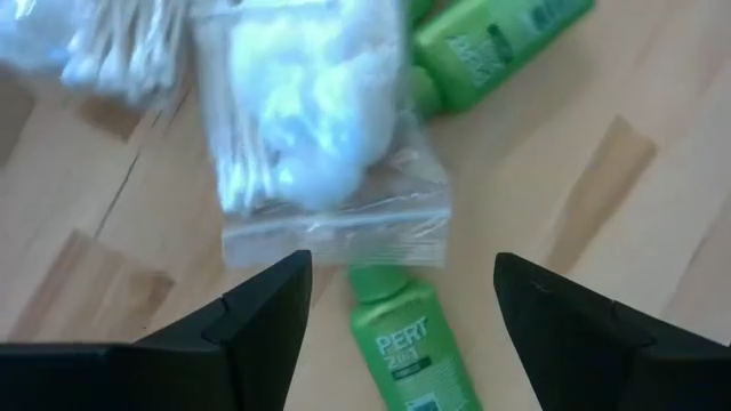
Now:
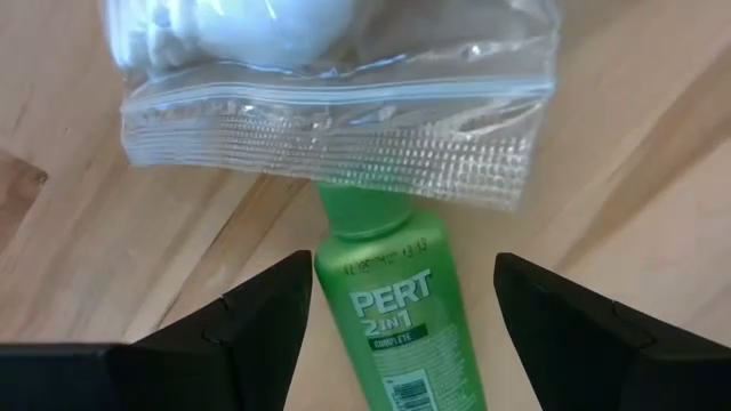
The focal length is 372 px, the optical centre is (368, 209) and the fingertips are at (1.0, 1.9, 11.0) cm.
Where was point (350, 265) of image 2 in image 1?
[372, 319]
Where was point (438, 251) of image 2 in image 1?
[429, 303]
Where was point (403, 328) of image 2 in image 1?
[414, 360]
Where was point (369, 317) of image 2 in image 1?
[389, 354]
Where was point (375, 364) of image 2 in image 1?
[398, 391]
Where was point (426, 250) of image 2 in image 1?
[421, 303]
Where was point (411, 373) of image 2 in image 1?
[425, 396]
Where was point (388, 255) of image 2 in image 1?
[396, 308]
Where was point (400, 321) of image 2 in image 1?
[411, 355]
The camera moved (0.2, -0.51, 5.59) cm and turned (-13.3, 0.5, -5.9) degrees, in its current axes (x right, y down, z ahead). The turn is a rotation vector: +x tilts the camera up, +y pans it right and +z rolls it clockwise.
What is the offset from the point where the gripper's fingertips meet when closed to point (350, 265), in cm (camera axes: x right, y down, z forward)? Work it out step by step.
Same point in image 1: (372, 319)
Lens distortion: small
With the camera's turn undone = (372, 319) rotated by (13.3, -0.5, 5.9) degrees = (362, 229)
Disparity in y = 229 - 265 = -36 px
Pixels from centre = 229 - 209 = 20 px
Depth = (focal length * move down - pixels from centre * move ahead) / disparity = (372 * (-0.51) - 20 * 5.59) / (-36) = (-189.72 - 111.8) / (-36) = -301.52 / (-36) = 8.4 cm
Right of the camera = (x - centre x) * depth / focal length = (350 - 368) * 8.4 / 372 = -0.4 cm
Down from the camera = (y - centre y) * depth / focal length = (265 - 209) * 8.4 / 372 = 1.3 cm
From the fingertips = (right, down, depth) - fingertips = (-0.4, 1.3, 8.4) - (1.0, 1.9, 11.0) = (-1.4, -0.6, -2.6) cm
Between the fingers? maybe
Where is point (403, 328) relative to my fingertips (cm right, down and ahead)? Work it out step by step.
Same point in image 1: (414, 360)
Lens distortion: small
With the camera's turn undone = (414, 360) rotated by (13.3, -0.5, 5.9) degrees = (397, 270)
Disparity in y = 270 - 328 = -58 px
Pixels from centre = 270 - 209 = 61 px
Depth = (focal length * move down - pixels from centre * move ahead) / disparity = (372 * (-0.51) - 61 * 5.59) / (-58) = (-189.72 - 340.99) / (-58) = -530.71 / (-58) = 9.2 cm
Right of the camera = (x - centre x) * depth / focal length = (403 - 368) * 9.2 / 372 = 0.9 cm
Down from the camera = (y - centre y) * depth / focal length = (328 - 209) * 9.2 / 372 = 2.9 cm
From the fingertips = (right, down, depth) - fingertips = (0.9, 2.9, 9.2) - (1.0, 1.9, 11.0) = (-0.1, 1.0, -1.8) cm
Between the fingers? yes
